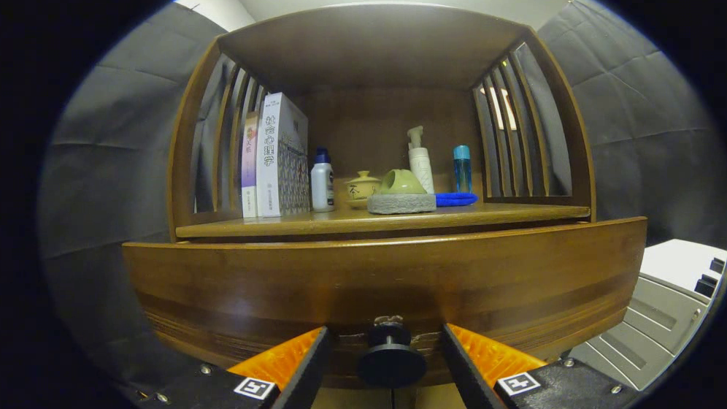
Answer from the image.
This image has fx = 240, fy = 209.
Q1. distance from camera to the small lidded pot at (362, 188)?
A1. About 45.1 centimetres

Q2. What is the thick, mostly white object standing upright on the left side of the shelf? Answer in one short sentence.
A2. It is a thick book.

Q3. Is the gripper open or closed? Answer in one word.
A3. Open

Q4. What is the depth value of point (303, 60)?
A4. About 41.1 centimetres

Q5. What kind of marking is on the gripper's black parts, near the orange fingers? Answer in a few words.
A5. Black and white square markers

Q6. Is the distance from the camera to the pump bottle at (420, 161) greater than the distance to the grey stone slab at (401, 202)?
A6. Yep

